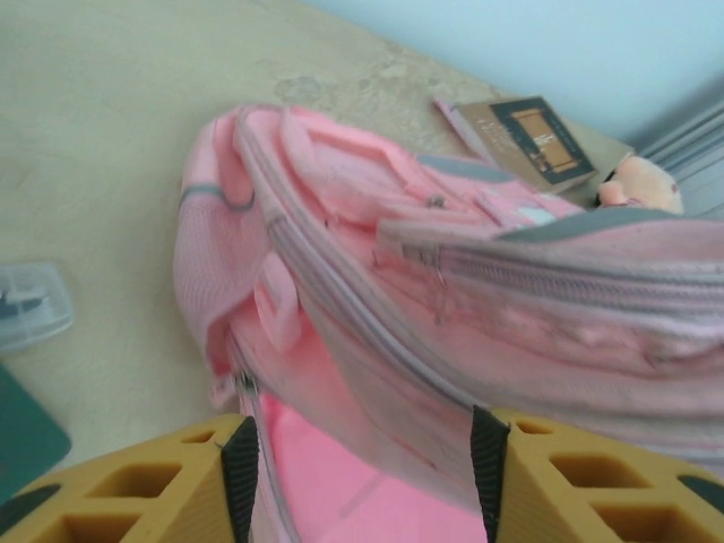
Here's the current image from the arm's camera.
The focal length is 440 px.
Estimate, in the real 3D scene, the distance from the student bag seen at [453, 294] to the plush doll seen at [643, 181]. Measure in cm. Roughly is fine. 51cm
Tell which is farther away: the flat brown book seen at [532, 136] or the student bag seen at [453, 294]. The flat brown book
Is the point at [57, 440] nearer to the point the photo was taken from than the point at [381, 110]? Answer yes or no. Yes
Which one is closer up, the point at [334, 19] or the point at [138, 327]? The point at [138, 327]
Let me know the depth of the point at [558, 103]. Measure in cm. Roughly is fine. 74cm
